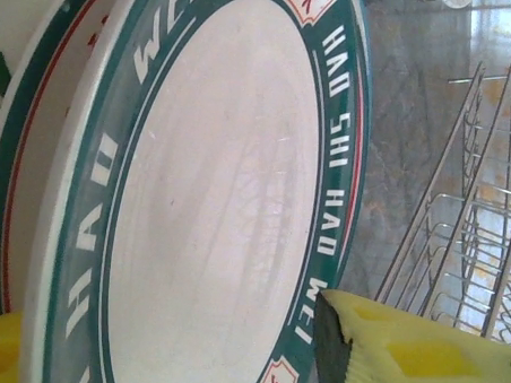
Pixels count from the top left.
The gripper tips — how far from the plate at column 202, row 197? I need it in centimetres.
About 5.0 cm straight-line.
